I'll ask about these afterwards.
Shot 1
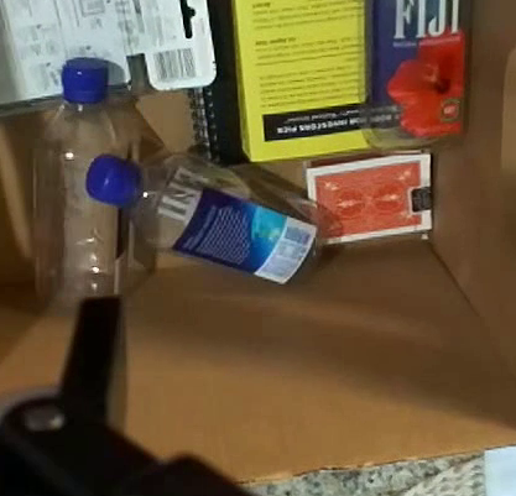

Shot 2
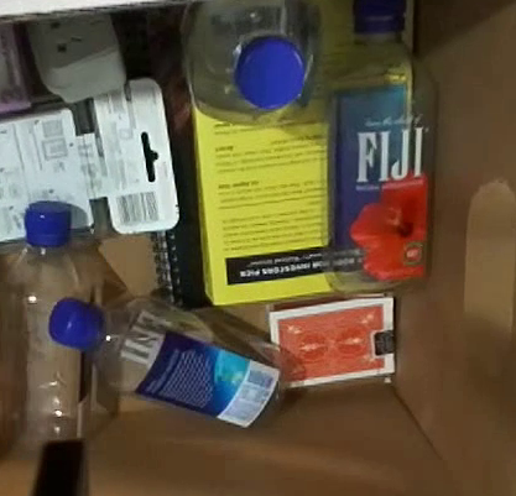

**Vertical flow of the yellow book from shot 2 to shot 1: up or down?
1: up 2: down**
1

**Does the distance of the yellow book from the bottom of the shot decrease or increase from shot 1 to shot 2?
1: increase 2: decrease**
2

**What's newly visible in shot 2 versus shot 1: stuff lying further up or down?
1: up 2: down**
1

